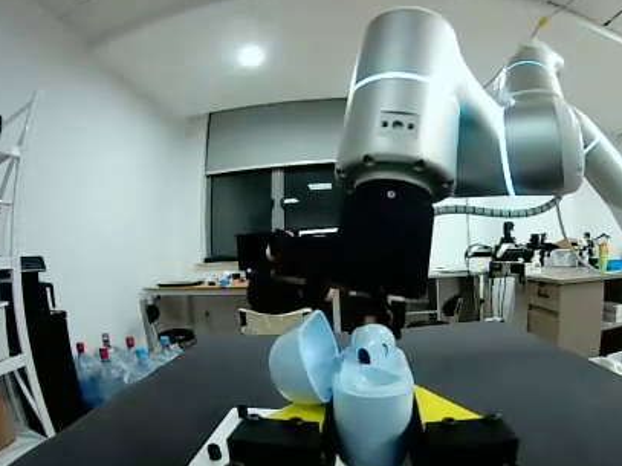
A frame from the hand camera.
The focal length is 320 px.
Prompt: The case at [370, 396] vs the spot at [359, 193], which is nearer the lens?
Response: the case at [370, 396]

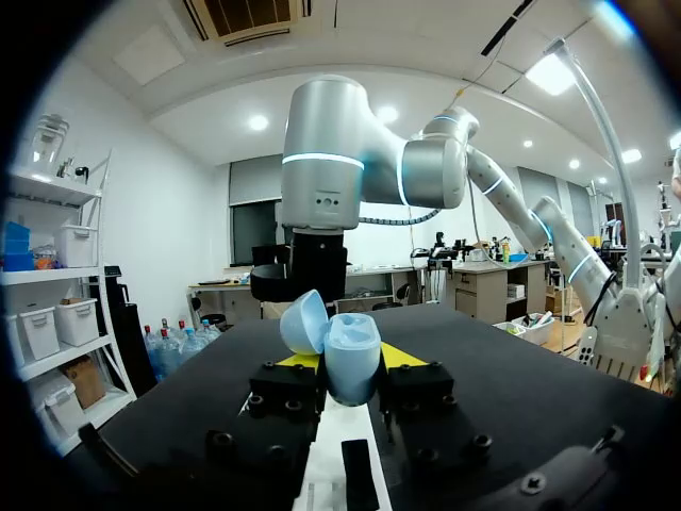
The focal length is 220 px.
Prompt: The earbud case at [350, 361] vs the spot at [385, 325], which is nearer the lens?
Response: the earbud case at [350, 361]

